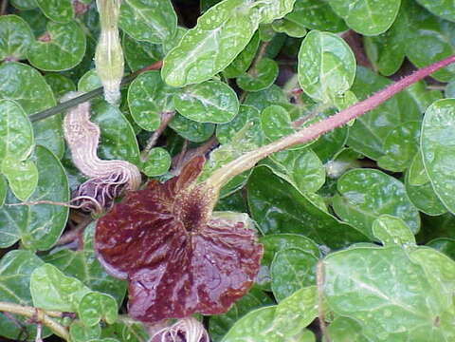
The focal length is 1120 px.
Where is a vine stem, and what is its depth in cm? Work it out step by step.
Position in the image: (89, 94)
Endpoints: (30, 120), (162, 63)
Size in the image = sqrt((162 - 30)^2 + (120 - 63)^2) = 144 px
Physical size ≈ 4.7 cm
Distance = focal length * physical size / size in the image = 1120 * 4.7 / 144 = 36.6 cm
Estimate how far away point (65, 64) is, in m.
0.38
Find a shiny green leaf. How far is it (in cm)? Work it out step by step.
Position in the image: (294, 212)
Endpoints: (247, 187), (365, 240)
Size in the image = sqrt((365 - 247)^2 + (240 - 187)^2) = 129 px
Physical size ≈ 4.2 cm
Distance = focal length * physical size / size in the image = 1120 * 4.2 / 129 = 36.5 cm
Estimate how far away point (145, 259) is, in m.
0.34
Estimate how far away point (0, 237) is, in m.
0.36
